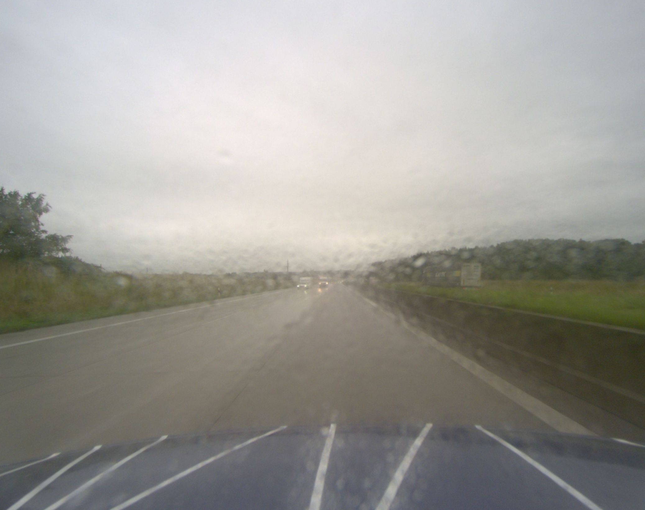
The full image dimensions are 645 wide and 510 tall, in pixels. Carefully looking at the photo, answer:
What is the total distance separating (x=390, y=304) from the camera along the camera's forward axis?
1511 cm

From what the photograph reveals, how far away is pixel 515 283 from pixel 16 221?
62.8 metres

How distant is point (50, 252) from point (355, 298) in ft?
116

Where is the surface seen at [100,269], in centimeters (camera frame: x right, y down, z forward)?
(-1823, 136, 2403)

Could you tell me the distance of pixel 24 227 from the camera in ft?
110

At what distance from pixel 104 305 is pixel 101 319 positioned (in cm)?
589

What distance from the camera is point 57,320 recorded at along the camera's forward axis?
12663mm

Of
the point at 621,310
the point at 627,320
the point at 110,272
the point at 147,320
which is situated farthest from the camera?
the point at 110,272

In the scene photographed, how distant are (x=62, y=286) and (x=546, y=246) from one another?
6838 centimetres

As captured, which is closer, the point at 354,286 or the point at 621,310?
the point at 621,310

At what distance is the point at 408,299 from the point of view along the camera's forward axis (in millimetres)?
11630

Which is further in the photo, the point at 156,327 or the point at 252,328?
the point at 156,327

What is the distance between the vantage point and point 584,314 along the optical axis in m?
4.57

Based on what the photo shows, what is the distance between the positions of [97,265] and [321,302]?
61.5 ft

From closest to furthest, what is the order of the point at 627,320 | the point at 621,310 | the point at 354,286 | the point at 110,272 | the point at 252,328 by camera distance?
the point at 627,320 < the point at 621,310 < the point at 252,328 < the point at 110,272 < the point at 354,286

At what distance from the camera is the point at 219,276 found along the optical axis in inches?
1911

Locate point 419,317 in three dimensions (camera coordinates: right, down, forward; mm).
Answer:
(3464, 2258, 9773)

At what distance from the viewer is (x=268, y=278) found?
74.3 metres

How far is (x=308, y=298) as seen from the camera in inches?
981

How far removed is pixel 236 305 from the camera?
19.8 meters

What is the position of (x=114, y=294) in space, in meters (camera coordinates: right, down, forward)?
(-15.34, 3.00, 21.34)

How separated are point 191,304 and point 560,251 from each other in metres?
61.6

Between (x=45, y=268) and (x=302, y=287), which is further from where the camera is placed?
(x=302, y=287)
